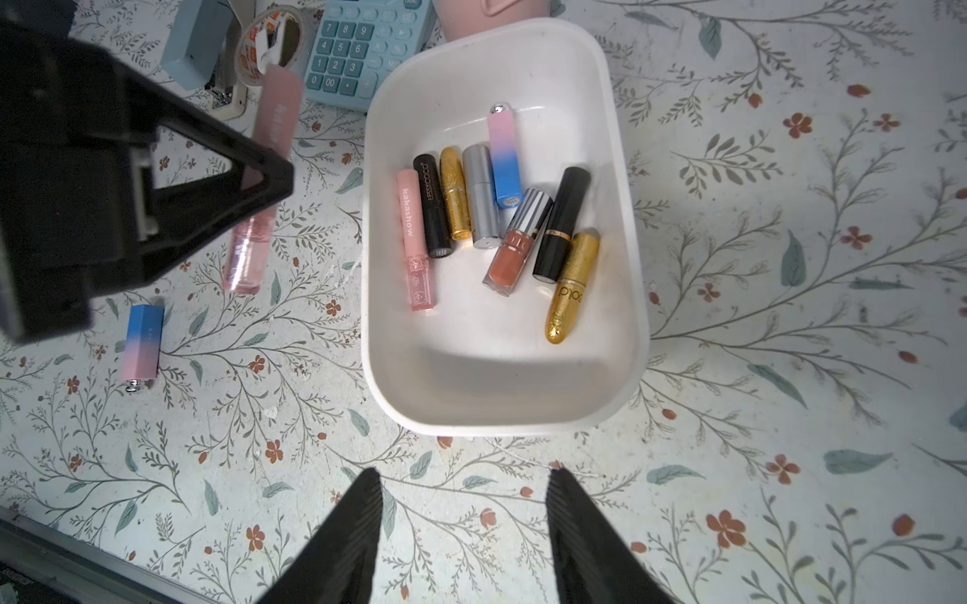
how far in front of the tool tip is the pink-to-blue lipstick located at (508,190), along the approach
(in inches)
Approx. 8.0in.

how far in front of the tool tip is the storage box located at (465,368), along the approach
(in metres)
Approx. 0.148m.

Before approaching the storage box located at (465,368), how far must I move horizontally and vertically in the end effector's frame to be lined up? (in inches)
Left by 0.2in, down by 3.0in.

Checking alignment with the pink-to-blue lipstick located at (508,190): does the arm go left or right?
Right.

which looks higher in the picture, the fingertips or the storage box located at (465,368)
The storage box located at (465,368).

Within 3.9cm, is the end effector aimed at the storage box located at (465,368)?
No.

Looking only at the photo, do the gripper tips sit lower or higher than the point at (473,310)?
Lower.

